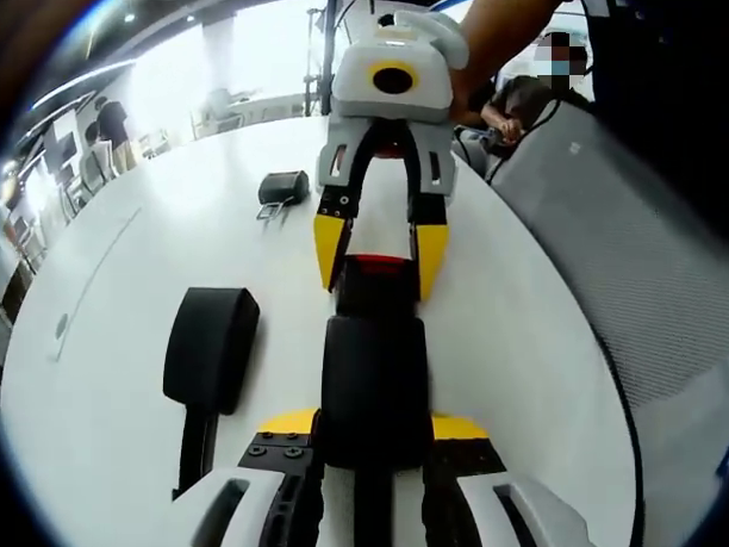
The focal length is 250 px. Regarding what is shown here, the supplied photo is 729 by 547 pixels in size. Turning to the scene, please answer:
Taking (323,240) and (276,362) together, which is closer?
(276,362)

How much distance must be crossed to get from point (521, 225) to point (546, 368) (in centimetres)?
18.1

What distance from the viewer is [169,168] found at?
1.321 ft

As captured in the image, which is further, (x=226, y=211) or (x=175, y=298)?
(x=226, y=211)

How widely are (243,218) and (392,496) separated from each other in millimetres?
264

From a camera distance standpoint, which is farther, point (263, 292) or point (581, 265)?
point (581, 265)

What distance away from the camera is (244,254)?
20.0 centimetres

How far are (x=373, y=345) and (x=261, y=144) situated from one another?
47.4 centimetres

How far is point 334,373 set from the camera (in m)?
0.104

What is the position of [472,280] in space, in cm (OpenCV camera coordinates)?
(8.5, 0.5, 18.8)

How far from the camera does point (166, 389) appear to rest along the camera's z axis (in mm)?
97

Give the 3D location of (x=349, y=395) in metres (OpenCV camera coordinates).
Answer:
(-0.006, 0.051, 0.097)

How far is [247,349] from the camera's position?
0.135 metres

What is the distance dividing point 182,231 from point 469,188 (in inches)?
13.99

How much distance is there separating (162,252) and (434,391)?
0.925 ft

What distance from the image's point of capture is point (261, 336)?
0.485 feet

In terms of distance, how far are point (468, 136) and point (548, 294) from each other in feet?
3.446

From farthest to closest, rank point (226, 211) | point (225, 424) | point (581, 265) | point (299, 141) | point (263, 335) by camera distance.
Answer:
point (299, 141) > point (226, 211) > point (581, 265) > point (263, 335) > point (225, 424)

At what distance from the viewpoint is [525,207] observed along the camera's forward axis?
27.0 centimetres

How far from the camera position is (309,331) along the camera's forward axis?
152mm

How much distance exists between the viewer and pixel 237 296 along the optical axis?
5.27 inches

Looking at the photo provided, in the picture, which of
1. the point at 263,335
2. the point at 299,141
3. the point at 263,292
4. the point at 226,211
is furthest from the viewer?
the point at 299,141

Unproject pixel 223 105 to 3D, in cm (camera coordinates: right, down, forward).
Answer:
(-129.9, -158.5, 168.0)
